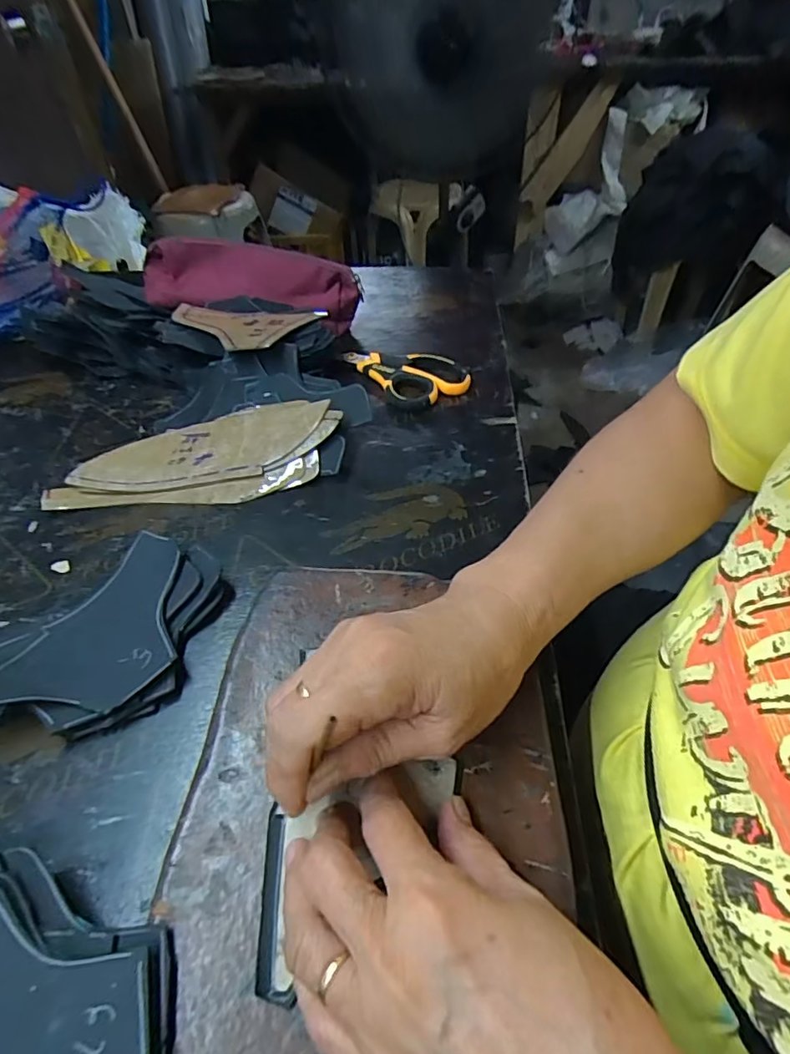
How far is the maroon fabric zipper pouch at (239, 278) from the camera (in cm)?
58.9
